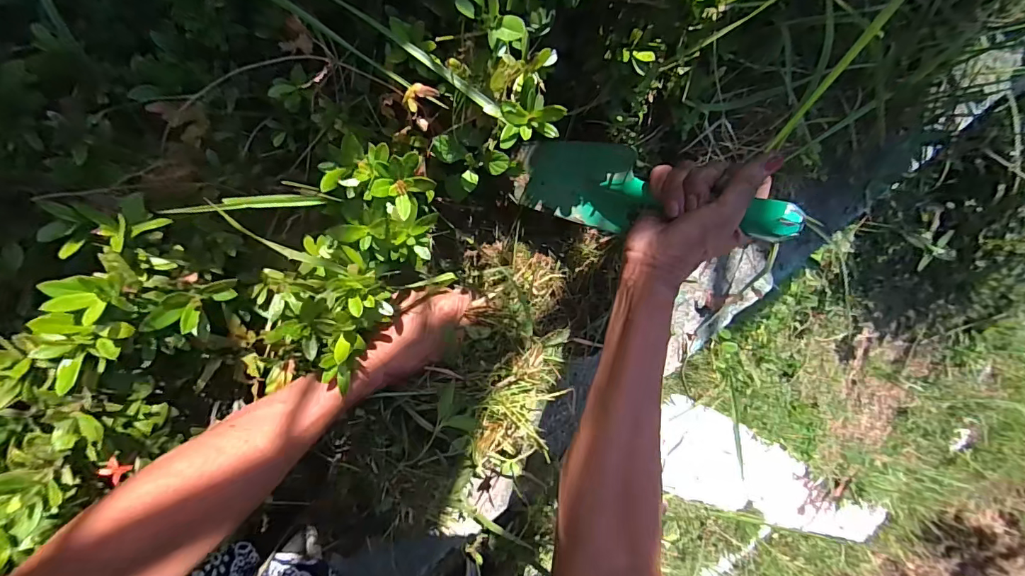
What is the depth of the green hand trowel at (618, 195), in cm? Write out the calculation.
Edges: (518, 188), (803, 212)
Actual size ≈ 23.0 cm
Apparent size = √((803 - 518)² + (212 - 188)²) = 286 px
Focal length ≈ 440 px
Depth = focal length × actual size / apparent size = 440 × 23.0 / 286 = 35.4 cm
